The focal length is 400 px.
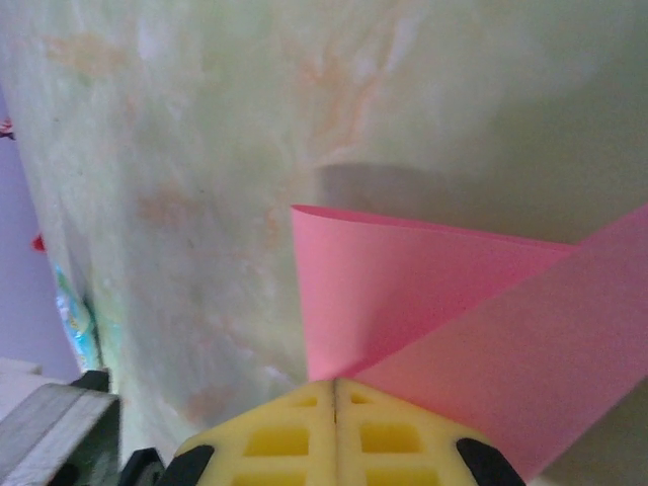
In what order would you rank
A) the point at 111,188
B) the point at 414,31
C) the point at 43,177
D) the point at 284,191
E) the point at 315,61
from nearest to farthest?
1. the point at 414,31
2. the point at 315,61
3. the point at 284,191
4. the point at 111,188
5. the point at 43,177

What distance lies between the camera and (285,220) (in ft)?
0.406

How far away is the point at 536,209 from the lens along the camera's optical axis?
69 millimetres

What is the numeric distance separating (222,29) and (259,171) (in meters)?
0.047

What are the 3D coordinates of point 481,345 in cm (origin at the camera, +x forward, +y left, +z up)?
(6.5, -2.6, -1.7)

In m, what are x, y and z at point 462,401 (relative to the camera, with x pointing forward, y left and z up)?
(0.068, -0.024, -0.027)

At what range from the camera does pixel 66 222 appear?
0.388m

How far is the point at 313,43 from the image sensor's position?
0.324 feet

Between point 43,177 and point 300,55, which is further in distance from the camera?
point 43,177

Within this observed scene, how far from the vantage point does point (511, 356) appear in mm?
63

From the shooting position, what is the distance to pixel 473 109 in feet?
0.242

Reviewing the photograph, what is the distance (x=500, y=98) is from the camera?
7.0 centimetres

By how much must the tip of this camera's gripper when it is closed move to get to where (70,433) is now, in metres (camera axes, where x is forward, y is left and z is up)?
(0.010, 0.070, -0.014)

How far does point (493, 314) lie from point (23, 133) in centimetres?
56.1

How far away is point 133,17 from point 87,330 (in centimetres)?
31.6

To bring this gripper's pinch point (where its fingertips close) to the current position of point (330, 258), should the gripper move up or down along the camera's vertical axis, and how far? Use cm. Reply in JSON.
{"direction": "up", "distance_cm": 3.3}

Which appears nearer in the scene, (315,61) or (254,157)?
(315,61)

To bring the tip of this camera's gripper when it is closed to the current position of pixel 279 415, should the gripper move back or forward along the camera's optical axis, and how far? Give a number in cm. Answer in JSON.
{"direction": "back", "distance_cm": 2.0}

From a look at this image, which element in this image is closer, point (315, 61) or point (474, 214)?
point (474, 214)

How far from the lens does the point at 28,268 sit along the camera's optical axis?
589mm

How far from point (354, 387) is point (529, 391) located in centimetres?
3.5

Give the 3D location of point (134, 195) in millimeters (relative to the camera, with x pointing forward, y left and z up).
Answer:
(223, 109, 27)

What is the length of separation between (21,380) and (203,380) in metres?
0.096

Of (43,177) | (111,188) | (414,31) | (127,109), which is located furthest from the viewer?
(43,177)

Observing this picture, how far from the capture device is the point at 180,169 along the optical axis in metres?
0.171

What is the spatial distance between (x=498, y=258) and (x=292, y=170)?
0.216ft

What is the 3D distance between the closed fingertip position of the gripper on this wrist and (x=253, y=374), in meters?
0.080
